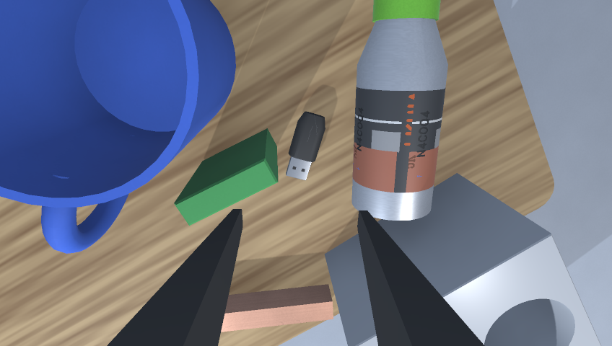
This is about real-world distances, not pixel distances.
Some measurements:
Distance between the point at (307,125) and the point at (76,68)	11.8 cm
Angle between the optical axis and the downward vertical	19 deg
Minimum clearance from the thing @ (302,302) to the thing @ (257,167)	8.2 cm
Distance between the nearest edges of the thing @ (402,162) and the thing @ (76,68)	6.1 cm
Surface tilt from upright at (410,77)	82 deg
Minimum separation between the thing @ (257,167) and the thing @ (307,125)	0.7 cm
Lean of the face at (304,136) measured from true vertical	88 deg
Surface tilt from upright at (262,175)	90 deg
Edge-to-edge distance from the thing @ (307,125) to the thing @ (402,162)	1.7 cm
